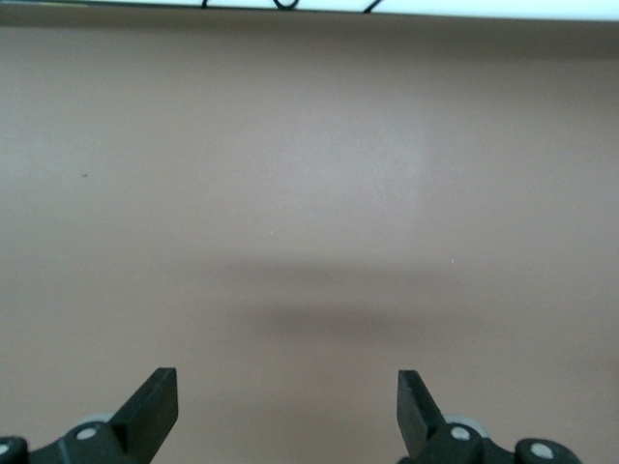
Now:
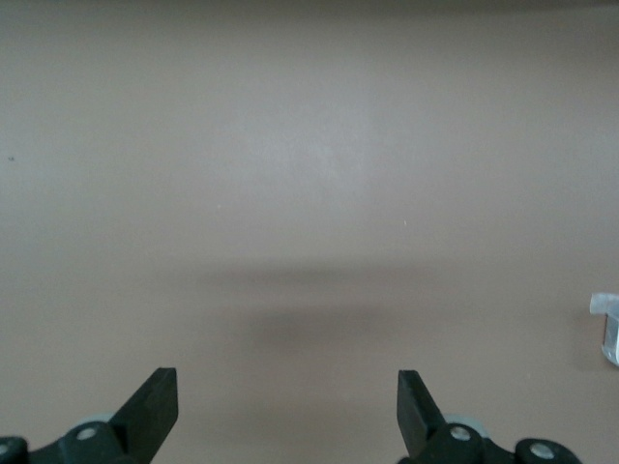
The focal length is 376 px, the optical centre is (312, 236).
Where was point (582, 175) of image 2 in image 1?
out of view
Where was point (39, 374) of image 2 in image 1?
[92, 378]
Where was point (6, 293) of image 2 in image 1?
[69, 299]
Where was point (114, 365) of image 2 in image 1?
hidden
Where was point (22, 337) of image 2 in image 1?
[80, 342]
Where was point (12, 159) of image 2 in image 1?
[85, 176]
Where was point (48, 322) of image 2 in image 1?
[105, 330]
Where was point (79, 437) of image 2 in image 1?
on the gripper
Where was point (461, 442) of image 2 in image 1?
on the gripper
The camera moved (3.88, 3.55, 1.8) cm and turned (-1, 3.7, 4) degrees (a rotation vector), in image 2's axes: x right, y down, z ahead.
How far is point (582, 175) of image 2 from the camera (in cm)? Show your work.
Same point in image 1: out of view, so can't triangulate
Depth by eye ~ 54.4 cm
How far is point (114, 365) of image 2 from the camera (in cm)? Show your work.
Same point in image 1: hidden, so can't triangulate
Depth by eye ~ 57.5 cm
